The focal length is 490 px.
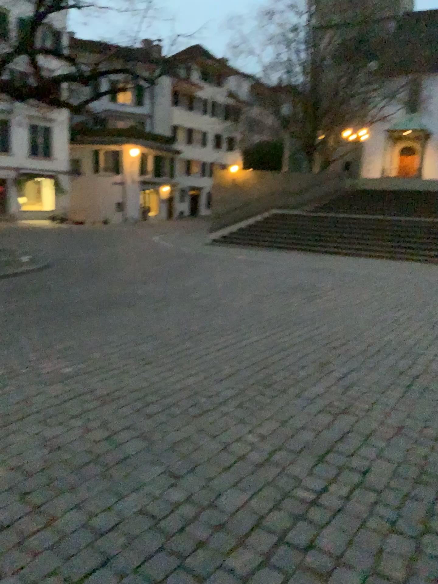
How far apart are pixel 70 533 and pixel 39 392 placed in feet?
5.58

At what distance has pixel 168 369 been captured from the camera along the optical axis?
419cm

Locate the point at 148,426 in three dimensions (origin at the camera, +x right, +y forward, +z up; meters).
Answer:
(-0.44, 3.04, -0.88)

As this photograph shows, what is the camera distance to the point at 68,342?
16.0 feet

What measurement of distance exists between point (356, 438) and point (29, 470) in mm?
1874

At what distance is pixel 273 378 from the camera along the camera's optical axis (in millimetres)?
4031

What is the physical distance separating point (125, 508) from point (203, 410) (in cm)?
119

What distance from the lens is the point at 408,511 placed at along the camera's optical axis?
225 cm

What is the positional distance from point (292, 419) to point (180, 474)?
3.29ft

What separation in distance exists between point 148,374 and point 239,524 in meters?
2.07

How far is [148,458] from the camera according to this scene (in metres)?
2.64

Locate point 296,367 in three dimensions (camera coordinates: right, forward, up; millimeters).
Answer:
(702, 4359, -731)

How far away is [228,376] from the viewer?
4.06m

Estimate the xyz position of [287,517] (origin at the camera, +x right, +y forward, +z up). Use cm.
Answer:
(31, 217, -103)

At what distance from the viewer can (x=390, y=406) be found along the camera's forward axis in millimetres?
3516

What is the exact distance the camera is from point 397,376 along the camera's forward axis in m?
4.19

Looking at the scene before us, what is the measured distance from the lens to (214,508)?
2213 millimetres

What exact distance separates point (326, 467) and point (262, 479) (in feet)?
1.25
